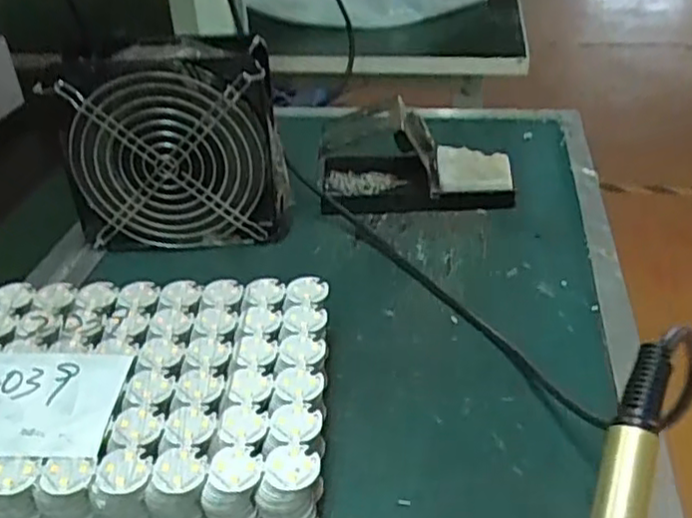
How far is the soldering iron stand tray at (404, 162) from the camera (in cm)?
58.9
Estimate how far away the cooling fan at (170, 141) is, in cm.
52.7
